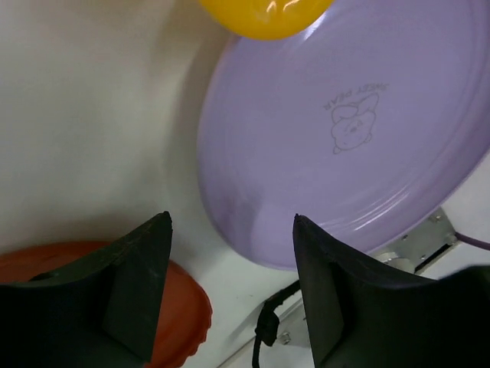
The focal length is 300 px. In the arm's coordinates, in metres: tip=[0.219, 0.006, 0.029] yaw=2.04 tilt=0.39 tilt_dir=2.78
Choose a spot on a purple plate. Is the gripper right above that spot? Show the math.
Purple plate: at (349, 124)
Going straight down, the gripper lands at: (226, 201)
Gap right in the picture ≈ 0.075 m
Gap up in the picture ≈ 0.030 m
Picture right, in the arm's axes = (cos(yaw), sin(yaw)) = (cos(2.04), sin(2.04)) = (-0.452, 0.892)
Picture up, in the arm's axes = (-sin(yaw), cos(yaw)) = (-0.892, -0.452)
Move = gap right × picture right + gap up × picture up = 0.075 × (-0.452, 0.892) + 0.030 × (-0.892, -0.452) = (-0.061, 0.053) m
Target = tip + move = (0.219, 0.006) + (-0.061, 0.053) = (0.158, 0.059) m
Length of the move = √((-0.061)² + 0.053²) = 0.081 m
Lined up (within 0.02 m)? 0.081 ≥ 0.02, so no
